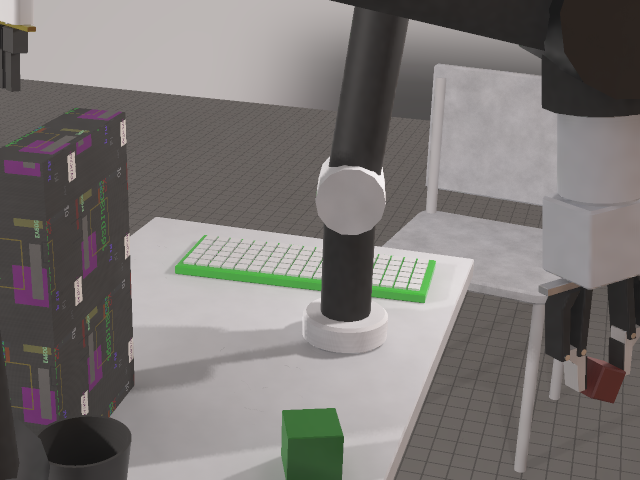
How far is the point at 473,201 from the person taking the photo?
4289 millimetres

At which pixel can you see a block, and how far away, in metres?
[603, 380], 0.766 metres

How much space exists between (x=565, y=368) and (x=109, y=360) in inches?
20.63

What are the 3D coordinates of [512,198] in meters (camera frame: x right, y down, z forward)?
(0.490, -0.106, 2.658)

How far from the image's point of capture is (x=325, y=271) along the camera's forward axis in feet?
4.182

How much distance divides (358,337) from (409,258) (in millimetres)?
292

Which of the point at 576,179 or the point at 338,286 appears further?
the point at 338,286

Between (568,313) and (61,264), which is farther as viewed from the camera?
(61,264)

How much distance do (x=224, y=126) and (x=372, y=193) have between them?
4121mm

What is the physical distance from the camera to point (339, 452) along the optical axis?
3.304 ft

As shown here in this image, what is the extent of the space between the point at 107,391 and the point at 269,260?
447 millimetres

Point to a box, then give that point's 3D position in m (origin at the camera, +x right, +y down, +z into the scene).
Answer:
[66,268], at (-0.236, 0.027, 0.972)

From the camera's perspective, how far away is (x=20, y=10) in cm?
116.6

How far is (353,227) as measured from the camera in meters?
1.223

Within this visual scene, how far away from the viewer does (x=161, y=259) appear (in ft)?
5.053

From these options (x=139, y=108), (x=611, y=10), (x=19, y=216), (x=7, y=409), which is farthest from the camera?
(x=139, y=108)

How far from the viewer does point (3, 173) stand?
0.912 metres

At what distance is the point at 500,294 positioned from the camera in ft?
7.605

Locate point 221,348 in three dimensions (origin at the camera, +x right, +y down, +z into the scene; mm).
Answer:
(-121, 133, 1280)
